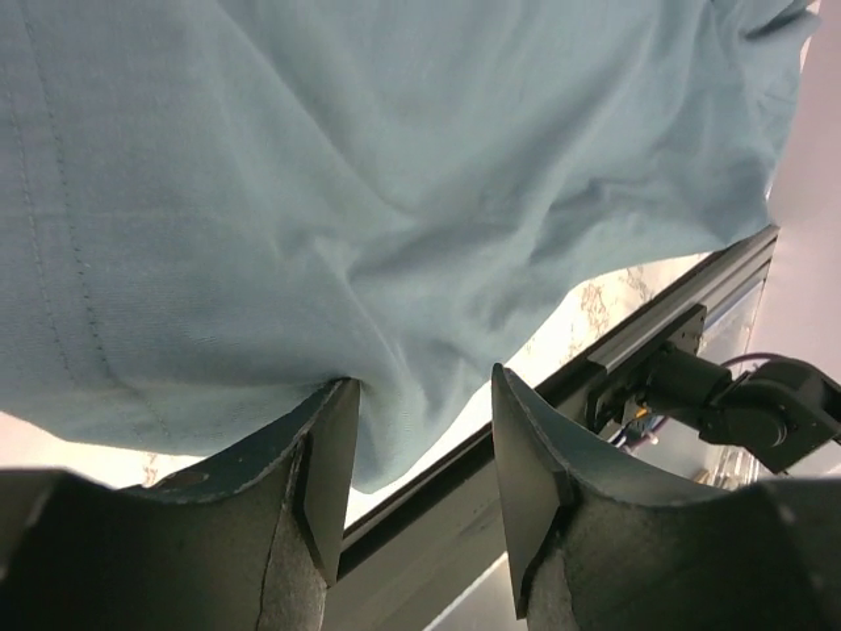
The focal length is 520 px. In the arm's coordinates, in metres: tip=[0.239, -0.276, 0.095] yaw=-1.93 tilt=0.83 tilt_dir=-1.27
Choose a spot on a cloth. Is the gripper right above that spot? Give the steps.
Cloth: pixel (267, 197)
Going straight down, the gripper lands at: (345, 336)
Offset right in the picture ≈ -0.011 m
Offset up in the picture ≈ 0.045 m
Picture right, in the arm's axes = (cos(yaw), sin(yaw)) = (cos(-1.93), sin(-1.93)) = (-0.352, -0.936)
Picture up, in the arm's axes = (-sin(yaw), cos(yaw)) = (0.936, -0.352)
Move = offset right × picture right + offset up × picture up = -0.011 × (-0.352, -0.936) + 0.045 × (0.936, -0.352) = (0.046, -0.006) m
New position = tip + move = (0.239, -0.276) + (0.046, -0.006) = (0.285, -0.282) m
Distance to move = √(0.046² + (-0.006)²) = 0.046 m
Lined up (within 0.02 m)? 0.046 ≥ 0.02, so no
